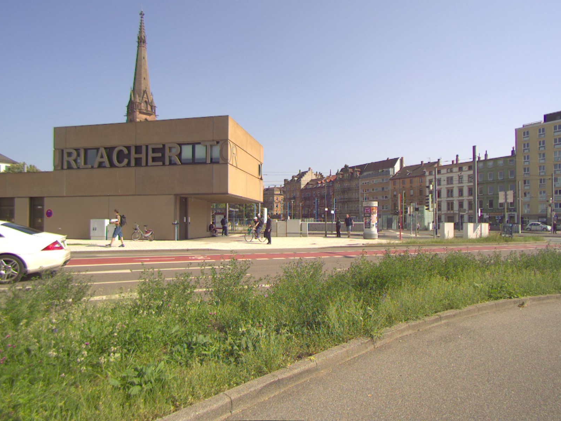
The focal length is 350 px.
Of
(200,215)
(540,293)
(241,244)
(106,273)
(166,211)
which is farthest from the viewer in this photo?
(200,215)

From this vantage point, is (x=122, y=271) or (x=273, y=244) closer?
(x=122, y=271)

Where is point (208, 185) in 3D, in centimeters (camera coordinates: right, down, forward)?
(-453, -149, 2137)

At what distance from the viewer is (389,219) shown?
7033 centimetres

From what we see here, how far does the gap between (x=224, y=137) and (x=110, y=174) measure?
822 centimetres

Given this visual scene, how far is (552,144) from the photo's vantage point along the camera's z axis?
77.8 meters

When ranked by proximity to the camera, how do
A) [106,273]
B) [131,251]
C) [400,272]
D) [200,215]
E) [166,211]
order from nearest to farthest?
[400,272] → [106,273] → [131,251] → [166,211] → [200,215]

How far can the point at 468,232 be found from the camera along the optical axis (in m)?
24.5

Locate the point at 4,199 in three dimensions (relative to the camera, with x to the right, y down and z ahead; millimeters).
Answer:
(-20274, -808, 24604)

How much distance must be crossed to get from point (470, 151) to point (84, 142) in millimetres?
28662

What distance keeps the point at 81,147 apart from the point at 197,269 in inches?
738

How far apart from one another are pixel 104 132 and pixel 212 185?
852 cm

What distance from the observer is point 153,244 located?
1695cm

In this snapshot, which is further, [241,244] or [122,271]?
[241,244]

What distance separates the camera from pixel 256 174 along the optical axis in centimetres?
2855

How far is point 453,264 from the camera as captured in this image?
302 inches

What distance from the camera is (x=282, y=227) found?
29263 mm

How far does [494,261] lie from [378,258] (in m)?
2.94

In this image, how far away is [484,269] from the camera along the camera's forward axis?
23.5ft

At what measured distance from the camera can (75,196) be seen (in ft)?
75.5

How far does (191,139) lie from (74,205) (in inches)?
369

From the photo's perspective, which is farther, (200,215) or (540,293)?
(200,215)

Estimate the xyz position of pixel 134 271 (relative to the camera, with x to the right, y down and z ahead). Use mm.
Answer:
(-3899, 1550, 9080)
